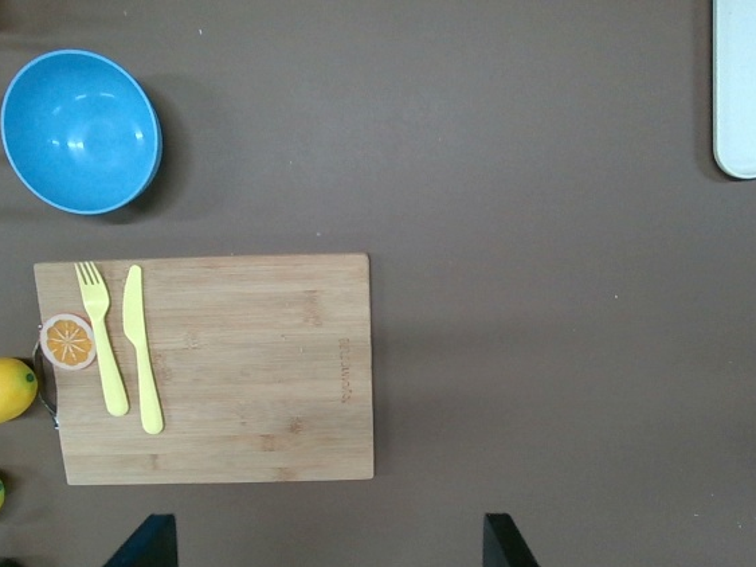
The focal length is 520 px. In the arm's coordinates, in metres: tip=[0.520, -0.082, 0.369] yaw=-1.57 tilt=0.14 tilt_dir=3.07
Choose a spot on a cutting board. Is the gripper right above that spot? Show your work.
Cutting board: pixel (259, 339)
Where the gripper would land: (357, 306)
Offset right in the image ≈ -0.099 m
Offset up in the image ≈ -0.032 m
Image right, in the arm's axes = (cos(yaw), sin(yaw)) = (cos(-1.57), sin(-1.57)) = (0.001, -1.000)
Image up, in the arm's axes = (-sin(yaw), cos(yaw)) = (1.000, 0.001)
Move = offset right × image right + offset up × image up = -0.099 × (0.001, -1.000) + (-0.032) × (1.000, 0.001) = (-0.032, 0.099) m
Goal = tip + move = (0.520, -0.082) + (-0.032, 0.099) = (0.488, 0.017) m
Distance to move = √((-0.032)² + 0.099²) = 0.104 m
Lined up (within 0.02 m)? 0.104 ≥ 0.02, so no
